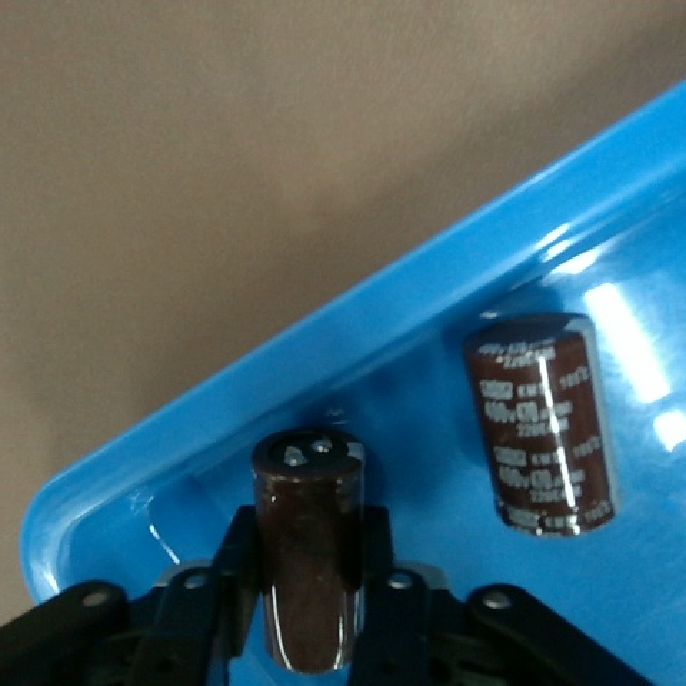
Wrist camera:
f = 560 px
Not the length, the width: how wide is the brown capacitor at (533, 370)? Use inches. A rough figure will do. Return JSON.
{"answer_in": 1}
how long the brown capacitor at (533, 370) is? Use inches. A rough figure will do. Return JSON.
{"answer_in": 2}
